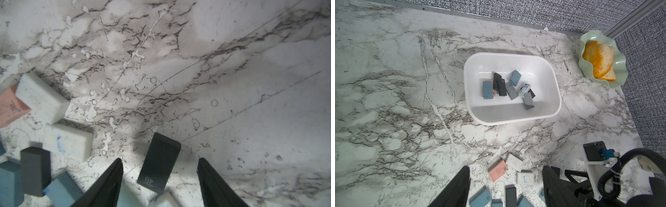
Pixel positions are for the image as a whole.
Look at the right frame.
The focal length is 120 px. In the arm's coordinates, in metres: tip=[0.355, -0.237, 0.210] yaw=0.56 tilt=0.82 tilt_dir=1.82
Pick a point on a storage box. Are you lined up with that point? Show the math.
Storage box: pixel (506, 112)
Where the gripper would land, going straight down: (477, 153)
Offset right in the image ≈ 0.071 m
Offset up in the image ≈ 0.097 m
Image right, in the arm's axes = (cos(yaw), sin(yaw)) = (cos(0.56), sin(0.56)) = (0.847, 0.531)
Image up, in the arm's axes = (-sin(yaw), cos(yaw)) = (-0.531, 0.847)
Move = offset right × image right + offset up × image up = 0.071 × (0.847, 0.531) + 0.097 × (-0.531, 0.847) = (0.009, 0.120) m
Target = tip + move = (0.355, -0.237) + (0.009, 0.120) = (0.364, -0.117) m
Length of the move = √(0.009² + 0.120²) = 0.120 m
Lined up (within 0.02 m)? 0.120 ≥ 0.02, so no
